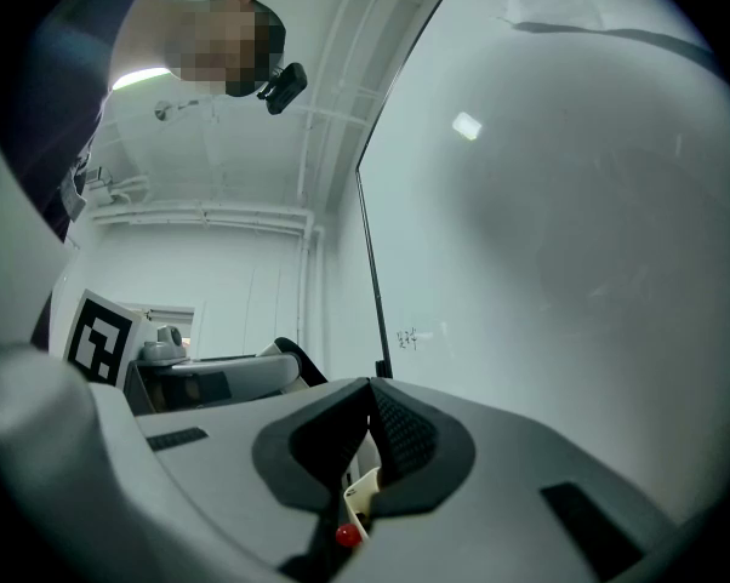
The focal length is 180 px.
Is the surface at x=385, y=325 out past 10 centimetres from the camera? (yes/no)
yes
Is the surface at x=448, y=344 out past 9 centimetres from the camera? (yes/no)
yes
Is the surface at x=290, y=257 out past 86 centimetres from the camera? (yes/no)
yes
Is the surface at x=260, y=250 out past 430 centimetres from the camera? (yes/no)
no
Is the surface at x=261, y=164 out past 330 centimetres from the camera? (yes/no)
no
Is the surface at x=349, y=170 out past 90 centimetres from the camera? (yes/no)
yes
